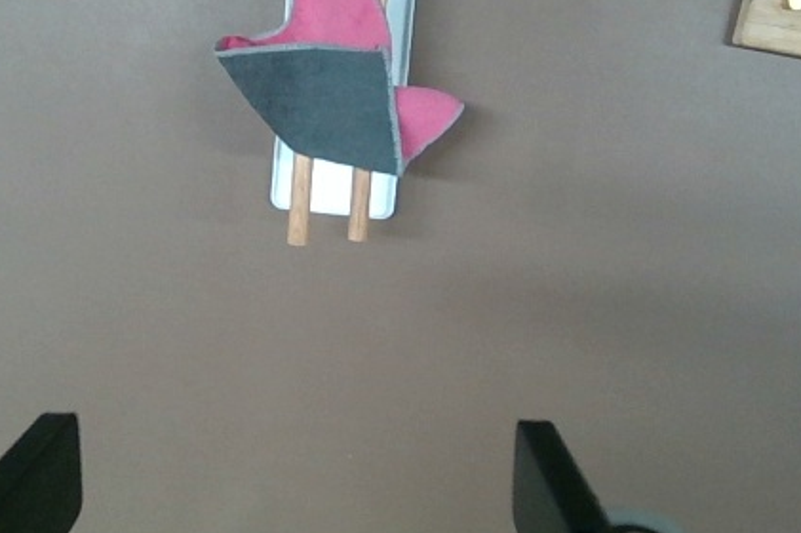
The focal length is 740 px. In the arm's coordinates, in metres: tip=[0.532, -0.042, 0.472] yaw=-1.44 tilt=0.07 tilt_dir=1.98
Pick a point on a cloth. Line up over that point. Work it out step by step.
Cloth: at (332, 80)
Where the gripper would land: (370, 207)
Error right in the picture ≈ -0.023 m
Error up in the picture ≈ 0.094 m
Picture right, in the arm's axes = (cos(yaw), sin(yaw)) = (cos(-1.44), sin(-1.44)) = (0.130, -0.991)
Picture up, in the arm's axes = (-sin(yaw), cos(yaw)) = (0.991, 0.130)
Move = error right * picture right + error up * picture up = -0.023 * (0.130, -0.991) + 0.094 * (0.991, 0.130) = (0.090, 0.035) m
New position = tip + move = (0.532, -0.042) + (0.090, 0.035) = (0.622, -0.007) m
Length of the move = sqrt(0.090^2 + 0.035^2) = 0.097 m
Lined up to begin with (within 0.02 m)? 0.097 >= 0.02, so no
